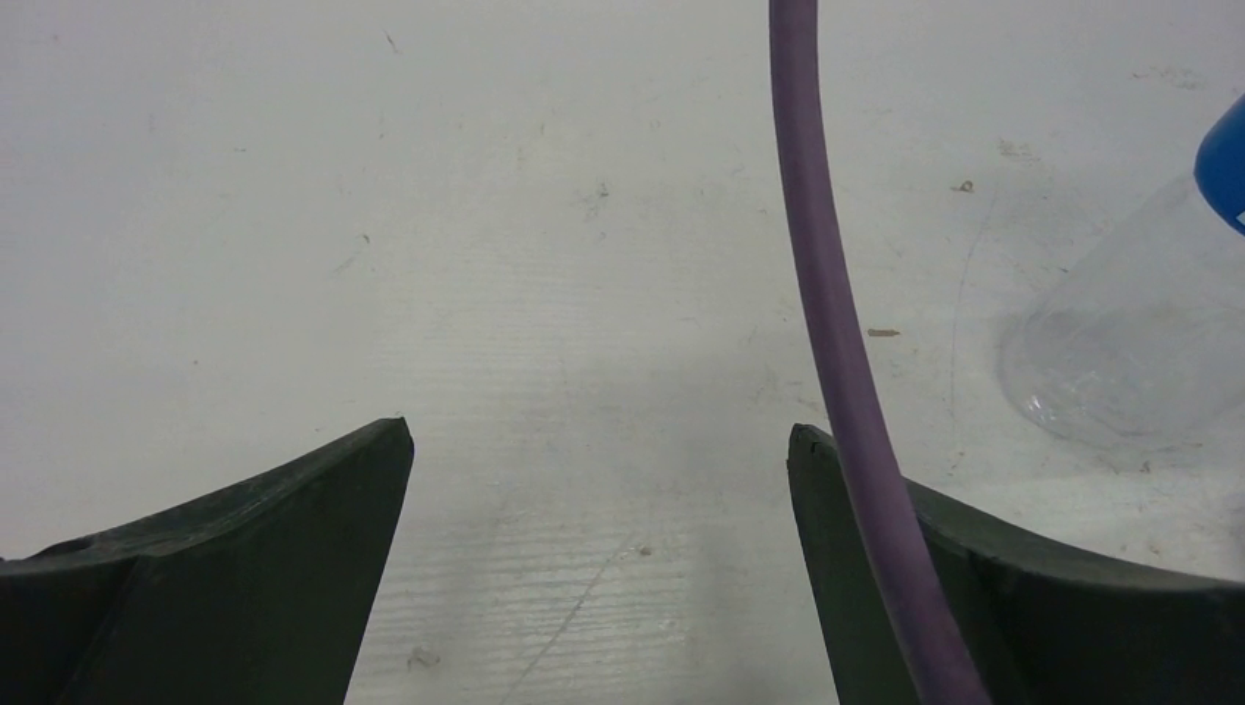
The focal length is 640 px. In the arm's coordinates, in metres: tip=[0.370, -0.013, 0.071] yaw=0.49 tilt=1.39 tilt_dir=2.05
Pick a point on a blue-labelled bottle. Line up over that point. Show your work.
Blue-labelled bottle: at (1122, 366)
Where the gripper would land: (590, 506)
Gap right in the picture ≈ 0.159 m
Gap up in the picture ≈ 0.034 m
Picture right, in the arm's axes = (cos(yaw), sin(yaw)) = (cos(0.49), sin(0.49)) = (0.882, 0.471)
Picture up, in the arm's axes = (-sin(yaw), cos(yaw)) = (-0.471, 0.882)
Move = gap right · picture right + gap up · picture up = 0.159 · (0.882, 0.471) + 0.034 · (-0.471, 0.882) = (0.124, 0.105) m
Target = tip + move = (0.370, -0.013) + (0.124, 0.105) = (0.494, 0.092) m
Length of the move = √(0.124² + 0.105²) = 0.162 m
Lined up before the move (within 0.02 m)? 0.162 ≥ 0.02, so no
